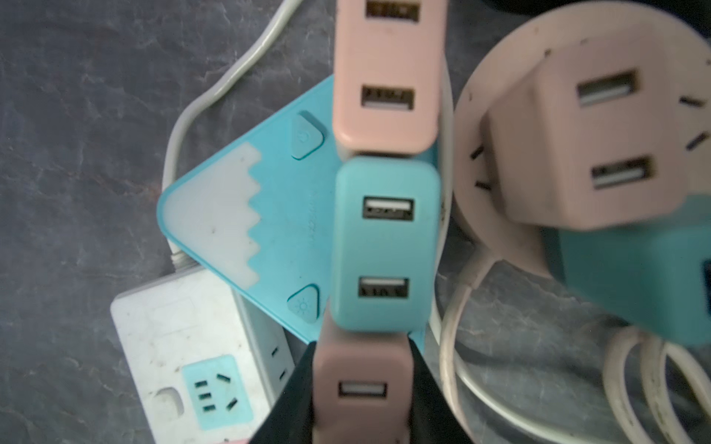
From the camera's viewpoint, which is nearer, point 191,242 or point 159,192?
point 191,242

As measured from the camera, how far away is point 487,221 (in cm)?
10.6

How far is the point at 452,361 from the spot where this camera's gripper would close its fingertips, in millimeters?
66

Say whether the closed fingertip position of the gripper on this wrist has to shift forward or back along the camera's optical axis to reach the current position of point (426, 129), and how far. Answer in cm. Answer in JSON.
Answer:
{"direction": "back", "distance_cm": 3.7}

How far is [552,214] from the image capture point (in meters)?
0.07

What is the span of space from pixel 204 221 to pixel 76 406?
0.673 feet

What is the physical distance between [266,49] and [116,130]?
0.11 metres

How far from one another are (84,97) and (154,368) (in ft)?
0.55

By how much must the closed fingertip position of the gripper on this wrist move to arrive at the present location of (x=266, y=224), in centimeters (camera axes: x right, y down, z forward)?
(-3.8, -4.8, 1.0)

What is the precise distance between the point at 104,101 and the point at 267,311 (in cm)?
17.4

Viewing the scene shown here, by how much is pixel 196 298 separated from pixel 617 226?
0.535 ft

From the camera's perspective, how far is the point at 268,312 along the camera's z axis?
0.11 m

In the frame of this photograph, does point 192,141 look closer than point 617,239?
No

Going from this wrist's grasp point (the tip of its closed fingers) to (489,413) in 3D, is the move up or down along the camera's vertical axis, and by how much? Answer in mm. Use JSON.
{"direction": "down", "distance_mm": 51}

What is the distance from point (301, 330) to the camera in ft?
0.35

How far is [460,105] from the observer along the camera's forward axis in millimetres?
107

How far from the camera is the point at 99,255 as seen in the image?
0.558 feet

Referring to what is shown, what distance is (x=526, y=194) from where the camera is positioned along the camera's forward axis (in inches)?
3.01

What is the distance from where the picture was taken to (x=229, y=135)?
150mm

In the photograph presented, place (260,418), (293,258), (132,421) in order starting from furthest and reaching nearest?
1. (132,421)
2. (260,418)
3. (293,258)

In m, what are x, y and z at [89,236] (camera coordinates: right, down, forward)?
(-0.182, 0.012, 0.170)

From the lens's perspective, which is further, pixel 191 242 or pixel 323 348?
pixel 191 242

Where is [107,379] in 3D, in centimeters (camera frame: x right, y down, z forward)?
(-17.6, 10.7, 17.7)

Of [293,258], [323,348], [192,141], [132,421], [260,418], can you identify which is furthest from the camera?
[132,421]

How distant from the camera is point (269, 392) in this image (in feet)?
0.41

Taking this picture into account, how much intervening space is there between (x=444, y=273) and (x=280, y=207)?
9.2 centimetres

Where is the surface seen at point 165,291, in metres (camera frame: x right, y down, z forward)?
(-0.096, 0.035, 0.127)
